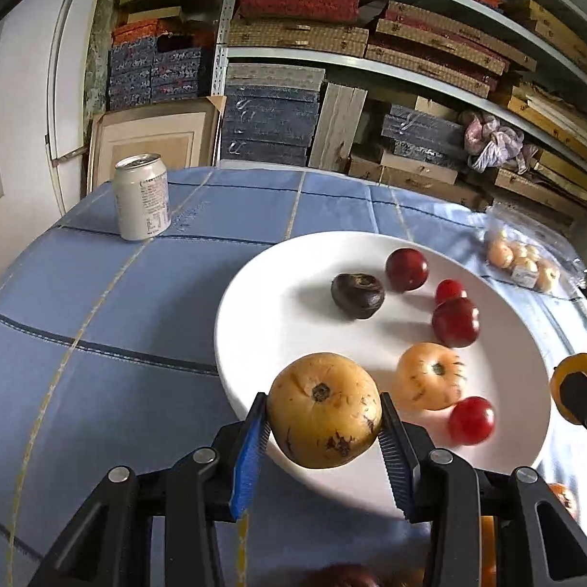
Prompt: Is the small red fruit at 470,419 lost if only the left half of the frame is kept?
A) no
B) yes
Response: B) yes

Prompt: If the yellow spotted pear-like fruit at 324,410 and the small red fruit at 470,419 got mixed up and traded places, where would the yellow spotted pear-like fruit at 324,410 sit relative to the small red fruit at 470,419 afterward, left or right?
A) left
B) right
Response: B) right

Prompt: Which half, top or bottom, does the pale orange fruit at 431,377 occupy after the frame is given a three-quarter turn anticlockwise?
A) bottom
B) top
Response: A) bottom

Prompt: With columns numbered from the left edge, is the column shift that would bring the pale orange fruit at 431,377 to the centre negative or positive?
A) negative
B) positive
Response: A) negative

